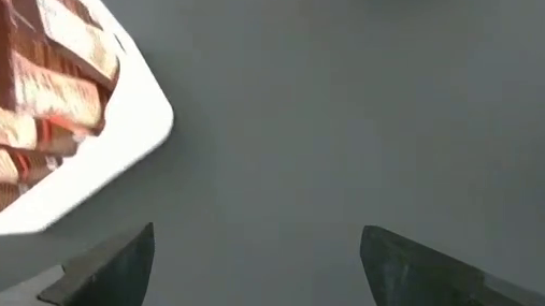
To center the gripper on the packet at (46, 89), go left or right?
left
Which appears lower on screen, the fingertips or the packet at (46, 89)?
the fingertips
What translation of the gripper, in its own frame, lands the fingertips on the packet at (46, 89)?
left 4.8 in; up 1.2 in; forward 4.8 in
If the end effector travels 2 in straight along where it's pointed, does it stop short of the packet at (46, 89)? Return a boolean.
true
